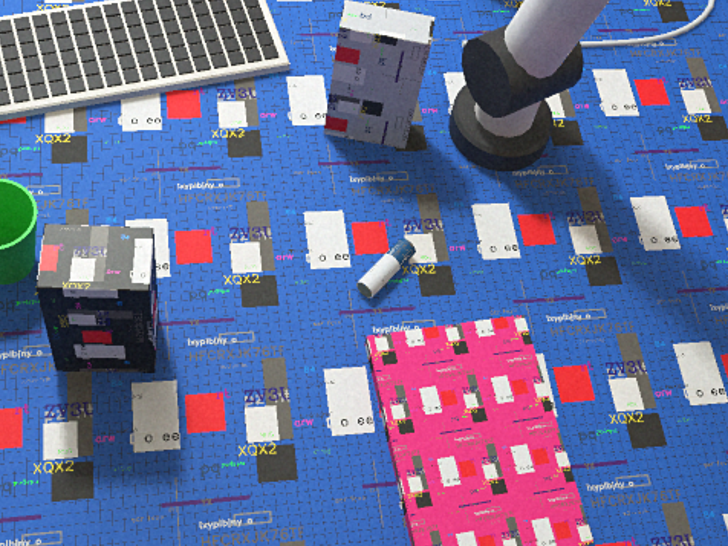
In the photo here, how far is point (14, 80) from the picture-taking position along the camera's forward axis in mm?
1216

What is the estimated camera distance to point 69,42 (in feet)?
4.101

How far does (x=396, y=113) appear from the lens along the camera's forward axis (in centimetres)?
120.5

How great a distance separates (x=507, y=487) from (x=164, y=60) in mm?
578

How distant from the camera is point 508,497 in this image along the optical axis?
1051 millimetres

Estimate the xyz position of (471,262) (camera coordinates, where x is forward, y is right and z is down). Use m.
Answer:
(1.192, 0.110, -0.011)

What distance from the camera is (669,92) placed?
1.342 m

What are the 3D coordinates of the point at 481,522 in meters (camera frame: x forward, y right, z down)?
(1.036, 0.104, 0.221)

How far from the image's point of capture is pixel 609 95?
4.358 feet

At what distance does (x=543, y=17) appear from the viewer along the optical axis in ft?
3.480

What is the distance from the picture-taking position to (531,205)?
1.237 metres

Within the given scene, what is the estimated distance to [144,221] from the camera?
117.0cm

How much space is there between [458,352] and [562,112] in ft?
1.133

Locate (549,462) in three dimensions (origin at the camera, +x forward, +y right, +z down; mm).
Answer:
(1073, 171, 175)

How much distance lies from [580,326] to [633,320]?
5.8 centimetres
